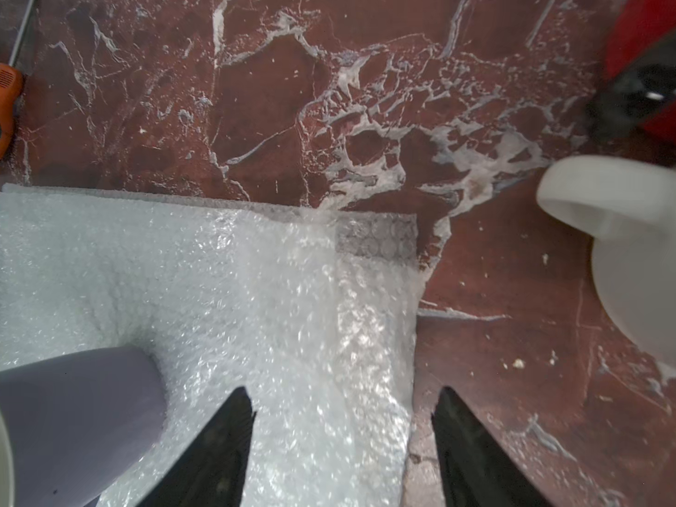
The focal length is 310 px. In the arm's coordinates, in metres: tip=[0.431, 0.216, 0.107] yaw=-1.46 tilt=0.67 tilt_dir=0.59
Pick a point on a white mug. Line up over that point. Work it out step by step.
White mug: pixel (664, 219)
Spot straight below the gripper: (390, 348)
Error right in the image ≈ 0.089 m
Error up in the image ≈ 0.051 m
Image right, in the arm's axes = (cos(yaw), sin(yaw)) = (cos(-1.46), sin(-1.46)) = (0.111, -0.994)
Image up, in the arm's axes = (-sin(yaw), cos(yaw)) = (0.994, 0.111)
Move = error right * image right + error up * image up = 0.089 * (0.111, -0.994) + 0.051 * (0.994, 0.111) = (0.061, -0.083) m
Goal = tip + move = (0.431, 0.216) + (0.061, -0.083) = (0.492, 0.133) m
Length of the move = sqrt(0.061^2 + (-0.083)^2) = 0.103 m
Lined up before moving (within 0.02 m)? 0.103 >= 0.02, so no
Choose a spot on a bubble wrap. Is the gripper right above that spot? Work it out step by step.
Bubble wrap: pixel (150, 254)
Spot straight below the gripper: (390, 348)
Error right in the image ≈ -0.183 m
Error up in the image ≈ 0.047 m
Image right, in the arm's axes = (cos(yaw), sin(yaw)) = (cos(-1.46), sin(-1.46)) = (0.111, -0.994)
Image up, in the arm's axes = (-sin(yaw), cos(yaw)) = (0.994, 0.111)
Move = error right * image right + error up * image up = -0.183 * (0.111, -0.994) + 0.047 * (0.994, 0.111) = (0.026, 0.187) m
Goal = tip + move = (0.431, 0.216) + (0.026, 0.187) = (0.457, 0.403) m
Length of the move = sqrt(0.026^2 + 0.187^2) = 0.189 m
Lined up (within 0.02 m)? 0.189 >= 0.02, so no
